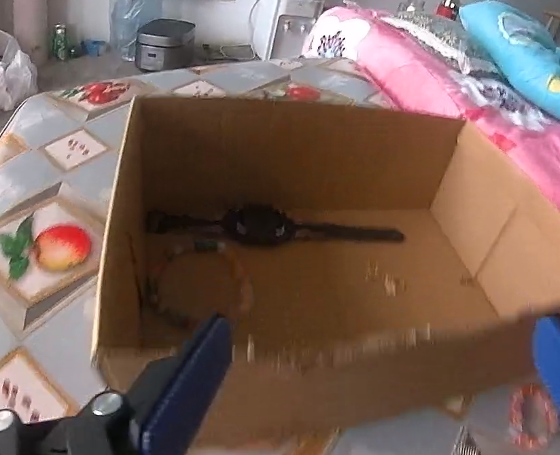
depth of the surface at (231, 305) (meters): 0.298
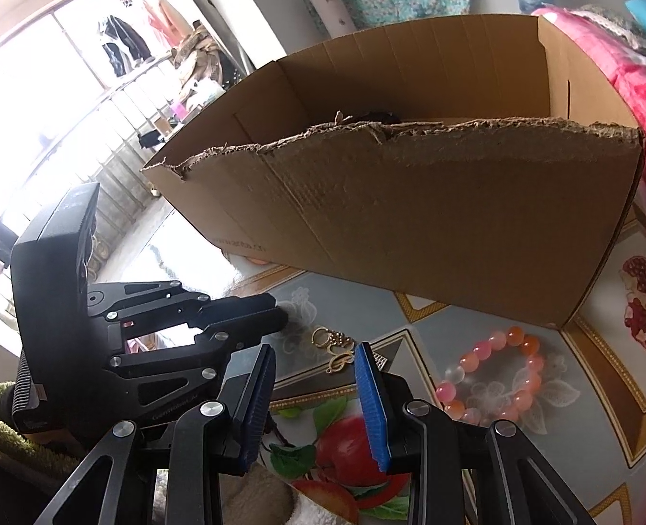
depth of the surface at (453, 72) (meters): 0.197
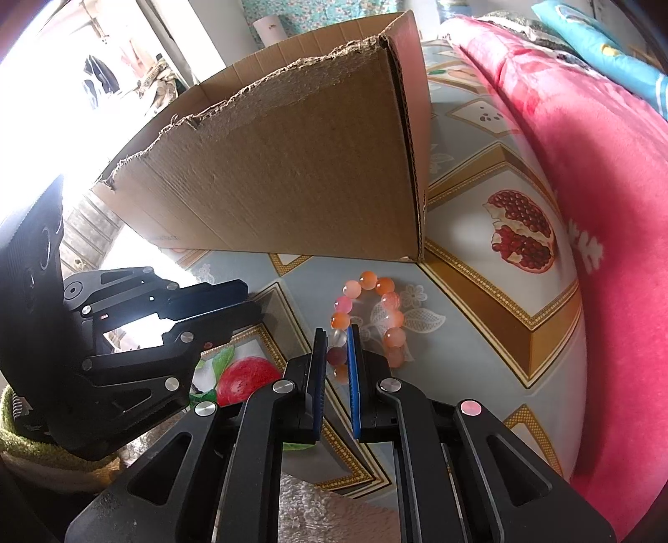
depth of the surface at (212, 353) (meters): 0.168
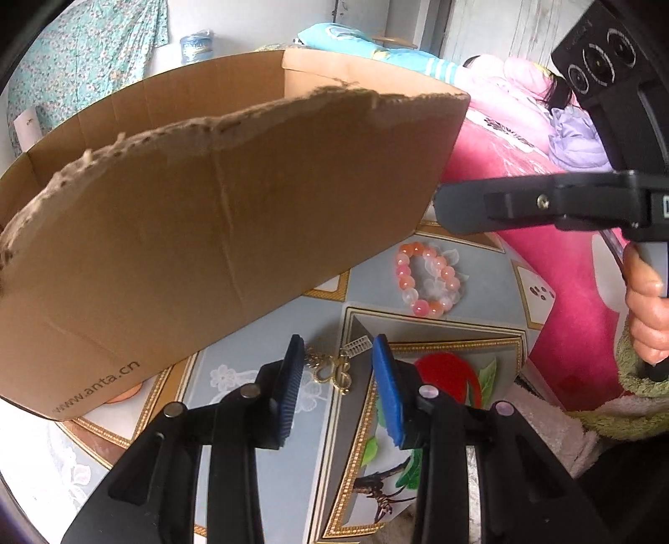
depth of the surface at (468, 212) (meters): 0.065
